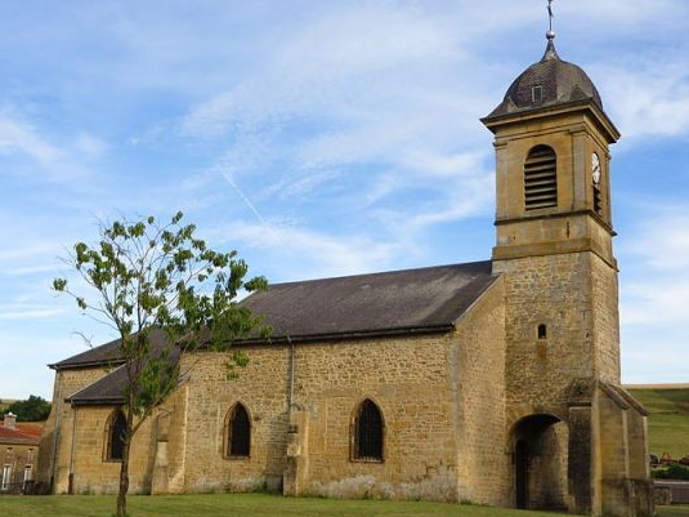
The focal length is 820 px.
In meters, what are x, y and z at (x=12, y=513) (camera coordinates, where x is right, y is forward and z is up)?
(-7.06, 17.11, -5.42)

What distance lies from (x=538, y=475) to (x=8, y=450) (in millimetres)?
27183

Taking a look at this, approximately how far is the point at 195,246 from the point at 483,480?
36.6 ft

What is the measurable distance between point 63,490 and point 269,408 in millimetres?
8451

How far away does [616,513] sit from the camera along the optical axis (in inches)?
878

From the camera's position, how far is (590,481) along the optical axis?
876 inches

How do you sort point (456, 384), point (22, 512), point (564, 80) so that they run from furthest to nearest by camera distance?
point (564, 80) > point (456, 384) > point (22, 512)

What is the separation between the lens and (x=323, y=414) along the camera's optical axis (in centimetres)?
2438

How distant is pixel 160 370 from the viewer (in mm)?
17053

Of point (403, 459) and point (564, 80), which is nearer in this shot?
point (403, 459)

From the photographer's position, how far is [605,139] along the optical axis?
92.3 ft

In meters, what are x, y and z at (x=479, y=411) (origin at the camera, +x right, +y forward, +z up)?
(3.86, 23.35, -4.38)

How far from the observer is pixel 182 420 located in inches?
1064

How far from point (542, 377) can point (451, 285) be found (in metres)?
4.04

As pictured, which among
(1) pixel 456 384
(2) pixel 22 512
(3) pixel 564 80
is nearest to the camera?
(2) pixel 22 512

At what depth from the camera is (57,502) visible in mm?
20796

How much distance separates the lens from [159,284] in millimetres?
17009

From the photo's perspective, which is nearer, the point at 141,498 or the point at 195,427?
the point at 141,498

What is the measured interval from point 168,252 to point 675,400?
6700 centimetres

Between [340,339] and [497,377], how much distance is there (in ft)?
16.0

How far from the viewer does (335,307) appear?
89.0 ft

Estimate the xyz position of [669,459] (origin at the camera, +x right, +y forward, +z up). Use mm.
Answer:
(17454, 44267, -10817)

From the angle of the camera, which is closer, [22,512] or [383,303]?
[22,512]
